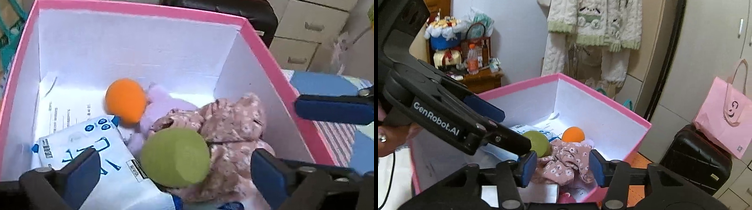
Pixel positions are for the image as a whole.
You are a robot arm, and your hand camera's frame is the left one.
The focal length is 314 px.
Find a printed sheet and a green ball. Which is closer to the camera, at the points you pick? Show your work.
Printed sheet: pixel (68, 107), depth ≈ 30.7 cm
Green ball: pixel (175, 157), depth ≈ 18.5 cm
Depths: 18.5 < 30.7
Closer to the camera: green ball
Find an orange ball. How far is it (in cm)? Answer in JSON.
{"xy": [125, 101], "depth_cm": 29.0}
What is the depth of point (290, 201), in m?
0.077
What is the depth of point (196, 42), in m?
0.314
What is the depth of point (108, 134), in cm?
24.5
